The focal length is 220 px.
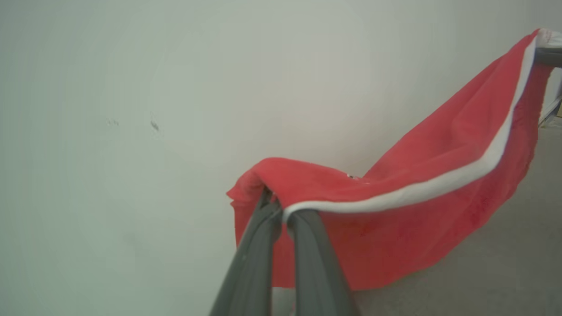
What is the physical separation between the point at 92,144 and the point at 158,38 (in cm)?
12.3

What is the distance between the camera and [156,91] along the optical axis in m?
0.22

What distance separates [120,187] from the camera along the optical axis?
0.23 metres

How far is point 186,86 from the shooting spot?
234 mm

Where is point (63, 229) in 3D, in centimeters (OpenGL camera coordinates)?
(-23.0, -7.5, -21.7)

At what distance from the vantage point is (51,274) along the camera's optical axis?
0.22 metres

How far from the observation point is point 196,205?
0.28 m

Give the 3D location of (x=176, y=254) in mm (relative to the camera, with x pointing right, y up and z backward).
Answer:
(-141, -130, -285)

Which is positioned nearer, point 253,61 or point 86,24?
point 86,24

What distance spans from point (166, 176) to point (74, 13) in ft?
0.54

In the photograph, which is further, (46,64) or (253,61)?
(253,61)

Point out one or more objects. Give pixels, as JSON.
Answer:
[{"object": "red jersey", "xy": [401, 231]}]

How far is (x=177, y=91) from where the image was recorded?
231mm

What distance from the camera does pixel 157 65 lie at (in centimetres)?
21.6

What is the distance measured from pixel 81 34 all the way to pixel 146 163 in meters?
0.13

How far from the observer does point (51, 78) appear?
0.18 m

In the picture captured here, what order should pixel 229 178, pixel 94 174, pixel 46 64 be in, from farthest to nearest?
pixel 229 178
pixel 94 174
pixel 46 64

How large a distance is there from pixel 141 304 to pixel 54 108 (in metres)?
0.26
